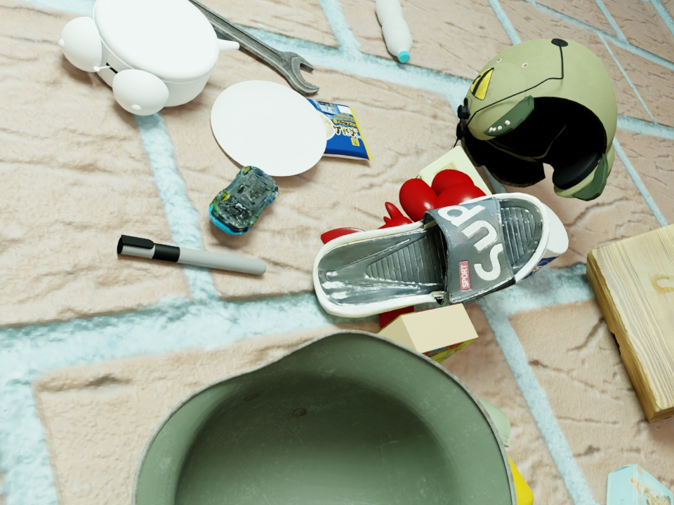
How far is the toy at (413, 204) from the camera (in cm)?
76.6
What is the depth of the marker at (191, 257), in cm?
61.8
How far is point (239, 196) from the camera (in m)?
0.665
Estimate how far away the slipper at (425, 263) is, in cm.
68.1
